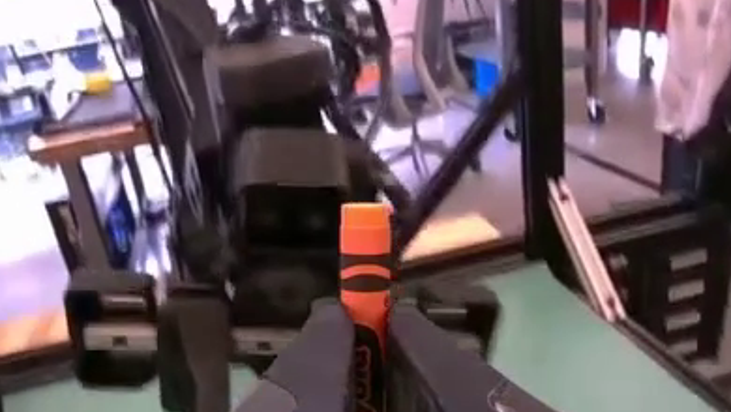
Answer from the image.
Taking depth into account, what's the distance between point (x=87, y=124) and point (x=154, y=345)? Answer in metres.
1.71
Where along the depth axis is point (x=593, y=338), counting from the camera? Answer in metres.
0.61
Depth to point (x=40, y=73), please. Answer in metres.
3.51
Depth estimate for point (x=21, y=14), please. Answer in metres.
3.44
